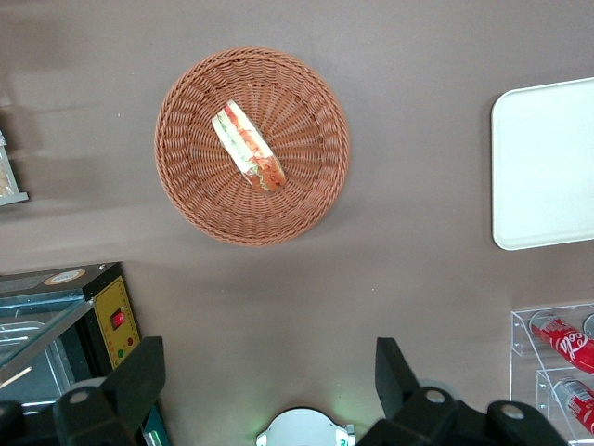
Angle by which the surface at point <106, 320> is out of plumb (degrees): 1 degree
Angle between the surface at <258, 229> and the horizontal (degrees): 55 degrees
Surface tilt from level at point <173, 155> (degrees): 62 degrees
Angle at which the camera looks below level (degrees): 75 degrees
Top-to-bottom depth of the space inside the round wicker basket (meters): 0.05m
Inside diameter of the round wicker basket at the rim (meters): 0.27m
